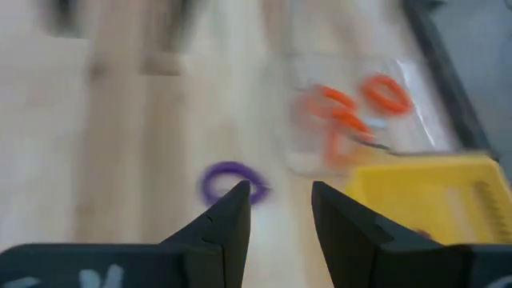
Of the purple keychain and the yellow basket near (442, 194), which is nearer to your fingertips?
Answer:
purple keychain
